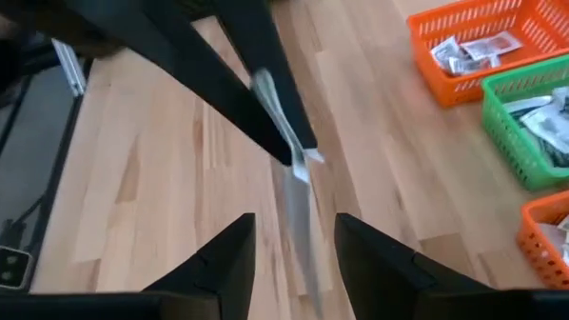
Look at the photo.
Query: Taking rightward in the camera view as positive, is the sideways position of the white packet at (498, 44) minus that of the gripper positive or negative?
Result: positive
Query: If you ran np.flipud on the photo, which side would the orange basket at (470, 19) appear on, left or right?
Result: right
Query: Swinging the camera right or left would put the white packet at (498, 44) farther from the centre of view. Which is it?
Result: left
